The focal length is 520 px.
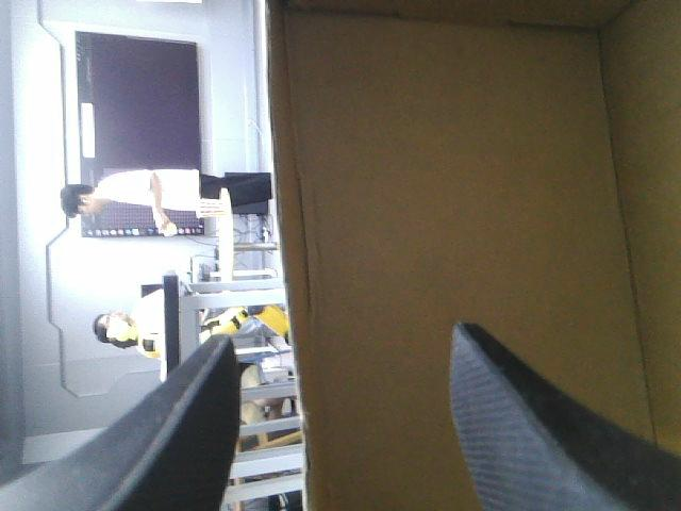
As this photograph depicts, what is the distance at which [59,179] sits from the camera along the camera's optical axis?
13.536 ft

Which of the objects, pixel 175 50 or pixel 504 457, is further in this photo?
pixel 175 50

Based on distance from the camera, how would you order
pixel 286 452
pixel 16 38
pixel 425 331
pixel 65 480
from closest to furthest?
1. pixel 65 480
2. pixel 425 331
3. pixel 286 452
4. pixel 16 38

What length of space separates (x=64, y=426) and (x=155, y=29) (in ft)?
10.622

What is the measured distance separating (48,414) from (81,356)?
0.511 m

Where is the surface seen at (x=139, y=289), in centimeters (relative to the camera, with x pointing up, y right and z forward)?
(-49.6, -162.6, 438.4)

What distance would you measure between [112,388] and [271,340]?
1918 mm

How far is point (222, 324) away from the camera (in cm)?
261.4

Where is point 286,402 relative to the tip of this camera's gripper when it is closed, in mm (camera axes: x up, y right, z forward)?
(-886, -262, 2666)

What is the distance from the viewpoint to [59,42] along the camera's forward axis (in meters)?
3.978

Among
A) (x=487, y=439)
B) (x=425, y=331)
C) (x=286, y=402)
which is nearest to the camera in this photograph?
(x=487, y=439)

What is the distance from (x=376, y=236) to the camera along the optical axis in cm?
18.5

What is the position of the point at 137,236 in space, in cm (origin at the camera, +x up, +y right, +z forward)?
(-6.3, -163.7, 436.5)

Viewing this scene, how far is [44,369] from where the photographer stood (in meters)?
4.205

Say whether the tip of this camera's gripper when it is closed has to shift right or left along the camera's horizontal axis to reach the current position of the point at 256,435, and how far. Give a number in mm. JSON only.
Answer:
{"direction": "left", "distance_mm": 338}

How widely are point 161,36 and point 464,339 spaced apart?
14.903 ft

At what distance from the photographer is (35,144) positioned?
160.20 inches

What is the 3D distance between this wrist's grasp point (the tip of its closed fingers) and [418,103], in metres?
0.112

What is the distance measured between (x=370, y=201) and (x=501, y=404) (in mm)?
108

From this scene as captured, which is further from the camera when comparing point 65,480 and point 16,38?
point 16,38

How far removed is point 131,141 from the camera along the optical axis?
4.087 metres

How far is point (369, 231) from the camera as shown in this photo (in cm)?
18.4

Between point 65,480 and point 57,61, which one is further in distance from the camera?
point 57,61

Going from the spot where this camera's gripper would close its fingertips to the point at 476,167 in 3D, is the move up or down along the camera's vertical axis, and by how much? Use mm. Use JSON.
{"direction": "up", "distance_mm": 55}

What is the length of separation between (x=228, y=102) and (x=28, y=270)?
2.027m

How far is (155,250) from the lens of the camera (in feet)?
14.460

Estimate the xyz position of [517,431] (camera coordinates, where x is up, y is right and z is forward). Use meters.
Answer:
(-0.030, 0.027, 0.080)
